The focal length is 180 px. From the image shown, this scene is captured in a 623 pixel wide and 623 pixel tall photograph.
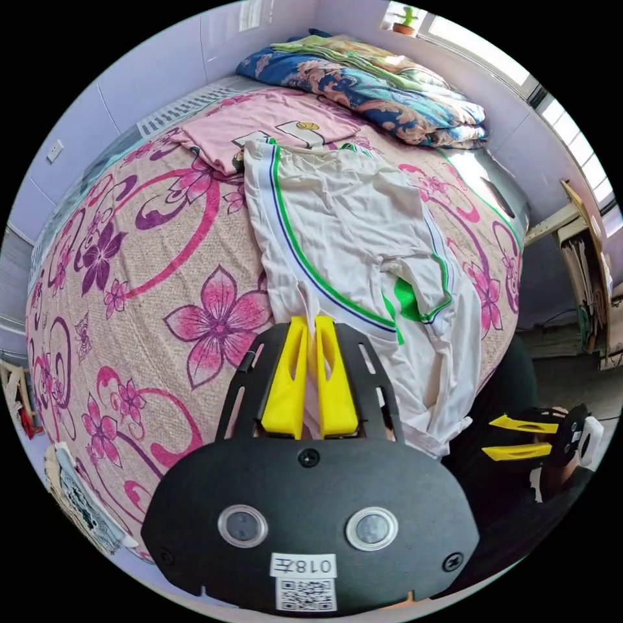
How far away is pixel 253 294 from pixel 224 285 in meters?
0.04

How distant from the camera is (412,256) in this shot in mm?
223

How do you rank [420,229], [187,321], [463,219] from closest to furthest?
[187,321] → [420,229] → [463,219]

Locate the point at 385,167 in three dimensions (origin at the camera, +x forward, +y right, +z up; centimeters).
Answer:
(24.0, 12.7, 26.1)

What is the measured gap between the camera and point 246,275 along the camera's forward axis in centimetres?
20.2

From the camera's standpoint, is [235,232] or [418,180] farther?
[418,180]

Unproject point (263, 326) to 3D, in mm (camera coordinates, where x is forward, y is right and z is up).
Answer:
(189, -53, -10)

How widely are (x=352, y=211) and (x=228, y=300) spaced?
19.6cm

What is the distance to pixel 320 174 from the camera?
0.704 ft

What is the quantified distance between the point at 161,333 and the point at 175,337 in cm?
2.3

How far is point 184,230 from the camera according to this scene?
20.4 centimetres

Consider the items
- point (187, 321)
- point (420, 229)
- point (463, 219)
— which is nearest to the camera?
point (187, 321)

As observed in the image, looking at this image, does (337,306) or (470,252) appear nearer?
(337,306)

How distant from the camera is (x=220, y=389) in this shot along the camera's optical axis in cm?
17.4

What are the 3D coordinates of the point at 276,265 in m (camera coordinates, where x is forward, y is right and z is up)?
(0.195, -0.041, 0.057)

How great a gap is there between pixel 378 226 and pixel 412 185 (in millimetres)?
164

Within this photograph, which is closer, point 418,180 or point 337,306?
point 337,306

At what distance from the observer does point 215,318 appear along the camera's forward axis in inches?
7.46

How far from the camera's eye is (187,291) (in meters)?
0.19

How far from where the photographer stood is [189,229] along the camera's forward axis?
0.673 feet

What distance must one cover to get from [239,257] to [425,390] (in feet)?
0.95

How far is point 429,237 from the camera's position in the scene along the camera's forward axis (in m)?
0.22

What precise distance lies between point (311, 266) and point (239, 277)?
0.09 m
